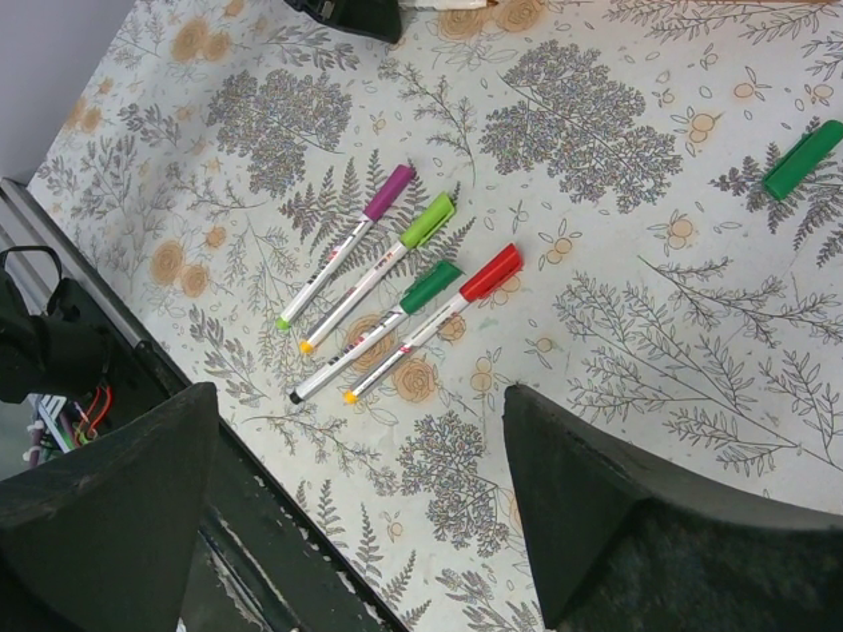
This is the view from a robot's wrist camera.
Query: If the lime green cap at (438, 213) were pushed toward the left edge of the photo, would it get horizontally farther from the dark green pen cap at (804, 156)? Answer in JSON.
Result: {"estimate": "yes"}
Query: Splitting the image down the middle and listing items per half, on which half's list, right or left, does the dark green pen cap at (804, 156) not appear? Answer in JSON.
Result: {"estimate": "left"}
